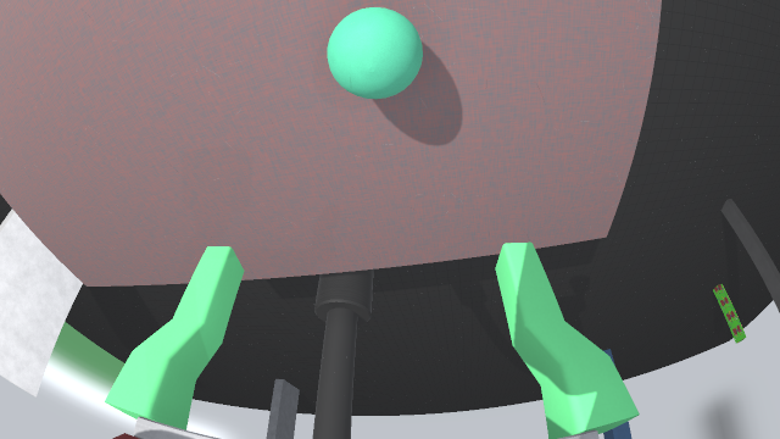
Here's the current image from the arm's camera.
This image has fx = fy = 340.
Depth estimate for the ball seen at [374, 53], please. [mm]
About 188 mm from the camera.
Follow the gripper's pointing line: does it get within 10 mm of the ball seen at [374, 53]? (Y/N)
N
The gripper tips — how far from the spot at pixel [414, 255] in mm?
Around 335 mm, I'd say.
Along the approach direction, how far is the spot at pixel [66, 10] past the fingertips in mm?
207 mm from the fingertips.
